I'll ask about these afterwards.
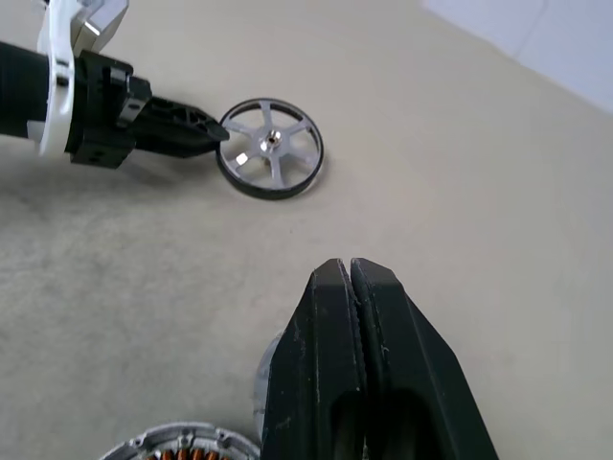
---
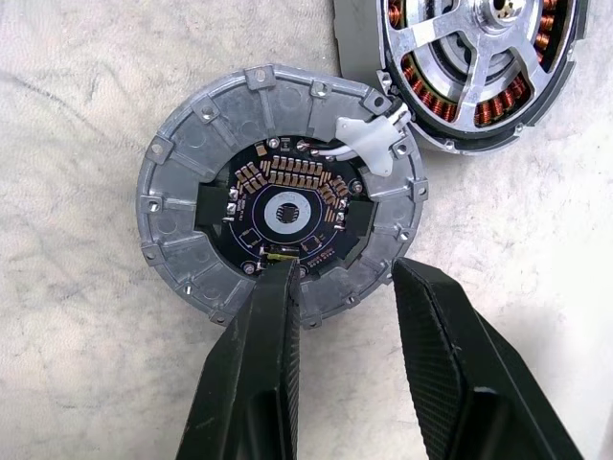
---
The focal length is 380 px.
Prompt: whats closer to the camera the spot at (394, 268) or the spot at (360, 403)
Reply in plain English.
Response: Comparing the spot at (394, 268) and the spot at (360, 403), the smaller distance from the camera belongs to the spot at (394, 268).

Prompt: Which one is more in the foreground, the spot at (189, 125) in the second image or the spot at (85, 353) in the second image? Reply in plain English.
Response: Checking the spot at (189, 125) in the second image against the spot at (85, 353) in the second image, the one with less depth is the spot at (189, 125) in the second image.

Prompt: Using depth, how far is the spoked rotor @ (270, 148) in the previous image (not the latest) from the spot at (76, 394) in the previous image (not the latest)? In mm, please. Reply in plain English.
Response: Straight-line distance, the spoked rotor @ (270, 148) in the previous image (not the latest) to the spot at (76, 394) in the previous image (not the latest): 202 millimeters.

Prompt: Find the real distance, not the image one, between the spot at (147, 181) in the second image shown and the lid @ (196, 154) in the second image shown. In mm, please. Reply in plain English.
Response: The spot at (147, 181) in the second image shown and the lid @ (196, 154) in the second image shown sit about 13 millimeters from each other.

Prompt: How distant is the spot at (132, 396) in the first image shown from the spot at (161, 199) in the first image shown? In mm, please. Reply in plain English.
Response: Taking depth into account, the spot at (161, 199) in the first image shown and the spot at (132, 396) in the first image shown are 131 millimeters apart.

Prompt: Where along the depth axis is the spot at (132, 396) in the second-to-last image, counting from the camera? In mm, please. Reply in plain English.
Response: The spot at (132, 396) in the second-to-last image has a depth from the camera of 184 millimeters.

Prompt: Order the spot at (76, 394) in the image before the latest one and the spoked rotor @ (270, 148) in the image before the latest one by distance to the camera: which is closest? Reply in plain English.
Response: Comparing the spot at (76, 394) in the image before the latest one with the spoked rotor @ (270, 148) in the image before the latest one, the nearer to the camera is the spot at (76, 394) in the image before the latest one.

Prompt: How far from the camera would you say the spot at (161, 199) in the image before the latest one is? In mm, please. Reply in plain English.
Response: The camera sees the spot at (161, 199) in the image before the latest one at a depth of 265 millimeters.

